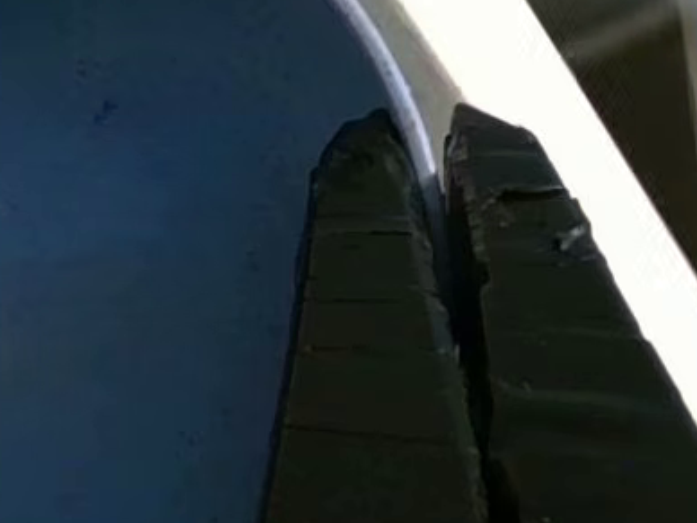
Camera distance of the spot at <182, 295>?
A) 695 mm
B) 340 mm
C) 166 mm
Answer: C) 166 mm
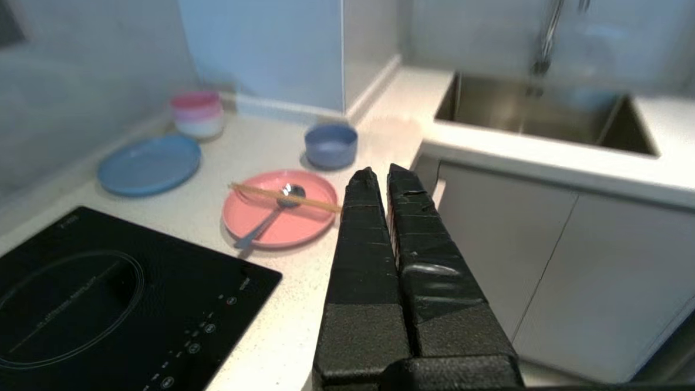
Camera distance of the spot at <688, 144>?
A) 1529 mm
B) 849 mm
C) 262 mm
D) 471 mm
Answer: B) 849 mm
